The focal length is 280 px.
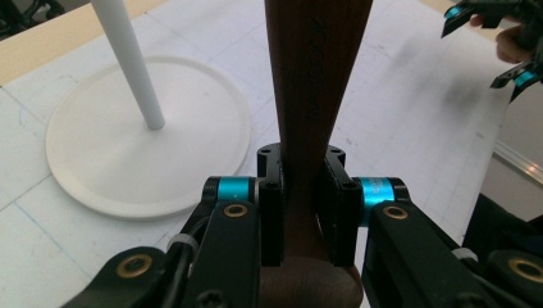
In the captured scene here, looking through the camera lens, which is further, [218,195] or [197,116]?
[197,116]

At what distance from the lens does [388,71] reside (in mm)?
419

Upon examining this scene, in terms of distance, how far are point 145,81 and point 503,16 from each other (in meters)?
0.421

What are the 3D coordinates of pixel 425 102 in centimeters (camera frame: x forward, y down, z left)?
(40.0, -7.5, -22.3)

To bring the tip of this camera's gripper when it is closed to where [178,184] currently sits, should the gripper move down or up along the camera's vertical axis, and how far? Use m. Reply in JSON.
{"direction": "down", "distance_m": 0.022}

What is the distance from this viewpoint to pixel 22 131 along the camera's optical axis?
0.284 m

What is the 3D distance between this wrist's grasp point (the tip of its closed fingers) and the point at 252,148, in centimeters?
20.7

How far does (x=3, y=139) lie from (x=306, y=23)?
35.1 centimetres

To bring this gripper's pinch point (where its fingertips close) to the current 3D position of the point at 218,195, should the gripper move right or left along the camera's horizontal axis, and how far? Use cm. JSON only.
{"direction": "left", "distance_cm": 2.5}

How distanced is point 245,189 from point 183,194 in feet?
0.670

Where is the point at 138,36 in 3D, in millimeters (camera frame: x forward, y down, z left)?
(372, -158, 179)

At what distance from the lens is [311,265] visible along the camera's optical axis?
0.100m

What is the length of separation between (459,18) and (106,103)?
1.438 ft

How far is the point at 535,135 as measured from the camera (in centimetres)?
119.9

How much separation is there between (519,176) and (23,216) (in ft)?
5.227

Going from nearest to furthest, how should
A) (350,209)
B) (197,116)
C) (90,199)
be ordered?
(350,209), (90,199), (197,116)

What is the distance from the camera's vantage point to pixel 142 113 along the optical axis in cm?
27.6

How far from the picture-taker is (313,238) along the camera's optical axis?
10.3 cm

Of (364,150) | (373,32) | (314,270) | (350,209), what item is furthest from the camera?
(373,32)

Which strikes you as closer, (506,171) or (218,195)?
(218,195)

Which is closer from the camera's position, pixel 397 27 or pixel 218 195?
pixel 218 195

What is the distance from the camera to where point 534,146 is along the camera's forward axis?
3.996 feet

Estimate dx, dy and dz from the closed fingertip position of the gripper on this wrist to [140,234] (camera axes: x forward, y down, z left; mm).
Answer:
(141, 66, 130)

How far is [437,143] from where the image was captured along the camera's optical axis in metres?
0.366

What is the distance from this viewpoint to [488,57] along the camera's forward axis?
479 millimetres

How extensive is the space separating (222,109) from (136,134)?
3.77 inches

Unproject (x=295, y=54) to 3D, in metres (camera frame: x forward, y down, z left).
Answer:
(0.068, -0.024, -0.006)
